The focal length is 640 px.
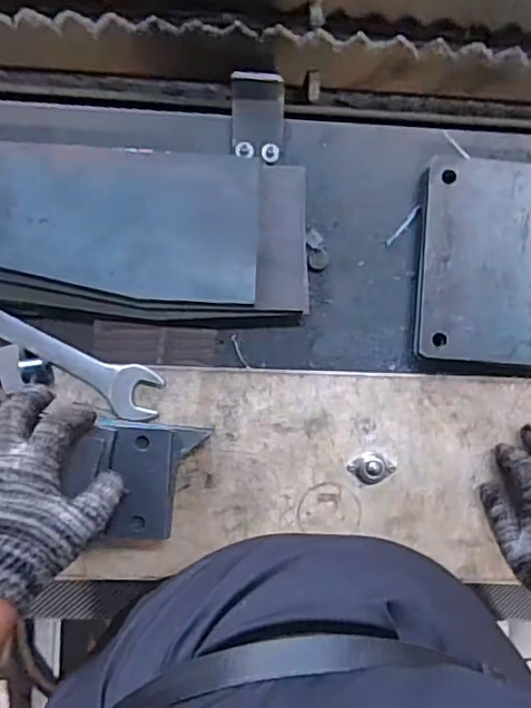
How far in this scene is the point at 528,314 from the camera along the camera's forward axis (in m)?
0.623

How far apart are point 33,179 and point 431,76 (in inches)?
17.06

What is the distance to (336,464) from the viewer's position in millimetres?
621

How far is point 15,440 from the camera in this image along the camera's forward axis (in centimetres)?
51.4

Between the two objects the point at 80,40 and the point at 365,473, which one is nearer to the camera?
the point at 365,473

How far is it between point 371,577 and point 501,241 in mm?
408

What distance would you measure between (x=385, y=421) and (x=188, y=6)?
1.714 ft

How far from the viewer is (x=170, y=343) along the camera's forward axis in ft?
2.166

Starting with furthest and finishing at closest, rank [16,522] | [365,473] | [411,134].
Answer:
[411,134] → [365,473] → [16,522]

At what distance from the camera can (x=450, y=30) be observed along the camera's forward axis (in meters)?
0.786

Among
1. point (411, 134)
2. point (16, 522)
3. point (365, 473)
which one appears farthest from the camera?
point (411, 134)

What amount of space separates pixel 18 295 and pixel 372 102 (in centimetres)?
49.5

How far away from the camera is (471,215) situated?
635 mm

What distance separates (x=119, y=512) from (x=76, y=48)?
48.1cm

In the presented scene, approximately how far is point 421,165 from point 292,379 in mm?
264

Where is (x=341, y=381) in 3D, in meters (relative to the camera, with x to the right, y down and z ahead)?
(0.078, 0.030, 0.632)

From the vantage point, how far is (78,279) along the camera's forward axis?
24.70 inches

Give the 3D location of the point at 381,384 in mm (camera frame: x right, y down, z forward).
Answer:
(118, 33, 630)

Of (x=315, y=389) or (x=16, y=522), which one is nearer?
(x=16, y=522)

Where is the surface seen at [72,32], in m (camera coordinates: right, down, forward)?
(-0.186, -0.315, 0.717)

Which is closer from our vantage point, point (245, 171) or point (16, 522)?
point (16, 522)

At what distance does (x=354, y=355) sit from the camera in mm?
656

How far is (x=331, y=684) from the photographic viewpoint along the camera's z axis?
0.900 feet
